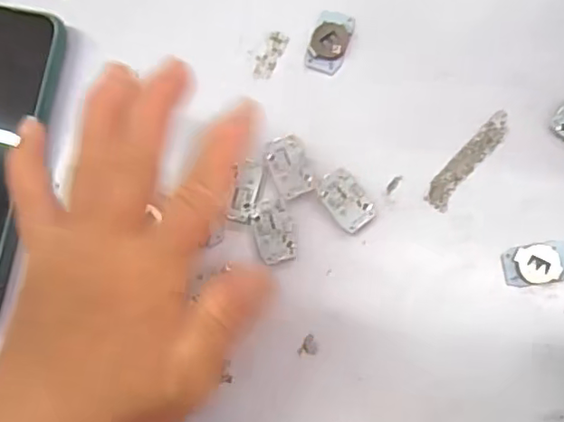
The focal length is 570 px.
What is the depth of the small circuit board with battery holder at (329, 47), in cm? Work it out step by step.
Edges: (339, 13), (318, 72)
True size: about 3.1 cm
Apparent size = sqrt((339 - 318)^2 + (72 - 13)^2) = 63 px
Distance from the camera = focal length * true size / apparent size = 570 * 3.1 / 63 = 28.0 cm
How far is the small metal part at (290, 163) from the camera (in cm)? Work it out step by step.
Edges: (277, 138), (300, 196)
True size: about 3.0 cm
Apparent size = sqrt((300 - 277)^2 + (196 - 138)^2) = 62 px
Distance from the camera = focal length * true size / apparent size = 570 * 3.0 / 62 = 27.6 cm
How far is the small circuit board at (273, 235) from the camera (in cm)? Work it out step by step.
Edges: (264, 199), (282, 263)
True size: about 3.1 cm
Apparent size = sqrt((282 - 264)^2 + (263 - 199)^2) = 66 px
Distance from the camera = focal length * true size / apparent size = 570 * 3.1 / 66 = 26.8 cm
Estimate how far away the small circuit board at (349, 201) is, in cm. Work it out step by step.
Edges: (325, 174), (364, 227)
True size: about 3.1 cm
Apparent size = sqrt((364 - 325)^2 + (227 - 174)^2) = 66 px
Distance from the camera = focal length * true size / apparent size = 570 * 3.1 / 66 = 26.8 cm
